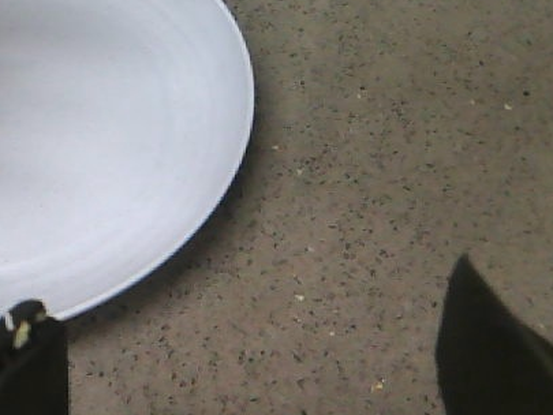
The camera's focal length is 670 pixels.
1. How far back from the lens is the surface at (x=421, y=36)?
35.7 centimeters.
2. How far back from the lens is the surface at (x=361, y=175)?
30.9 centimeters.
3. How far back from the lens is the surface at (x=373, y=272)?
28.5 centimeters.
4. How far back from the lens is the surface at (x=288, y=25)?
35.2 centimeters.
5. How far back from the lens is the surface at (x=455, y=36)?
36.0 centimeters.
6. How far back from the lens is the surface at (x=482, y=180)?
31.4 centimeters.
